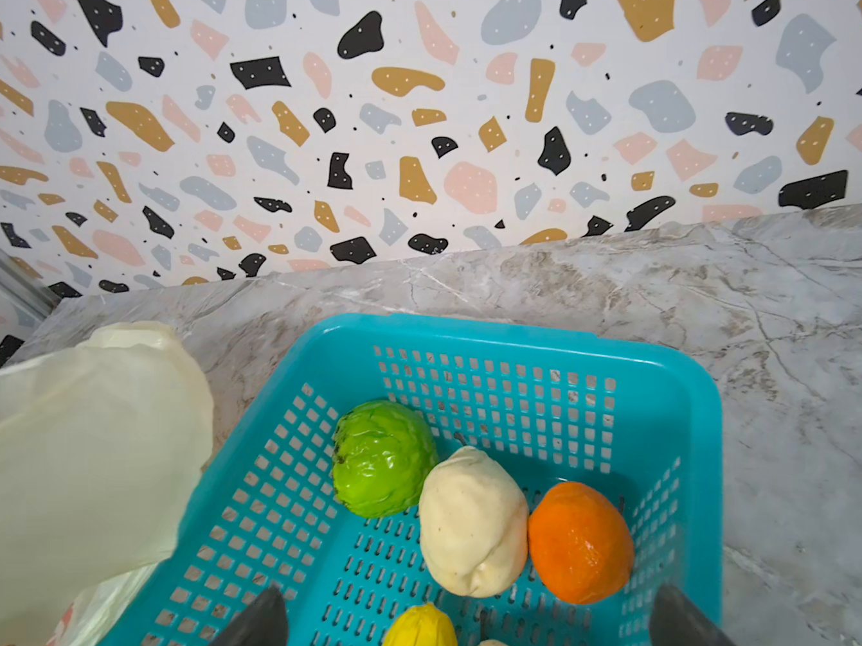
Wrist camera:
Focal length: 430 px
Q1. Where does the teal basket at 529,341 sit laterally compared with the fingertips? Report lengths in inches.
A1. Right by 1.5in

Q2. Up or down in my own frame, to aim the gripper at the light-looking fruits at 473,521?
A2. Down

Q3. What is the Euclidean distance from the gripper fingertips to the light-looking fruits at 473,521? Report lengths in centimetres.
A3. ~14.4cm

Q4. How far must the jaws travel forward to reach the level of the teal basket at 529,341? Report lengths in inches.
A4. ~6.6in

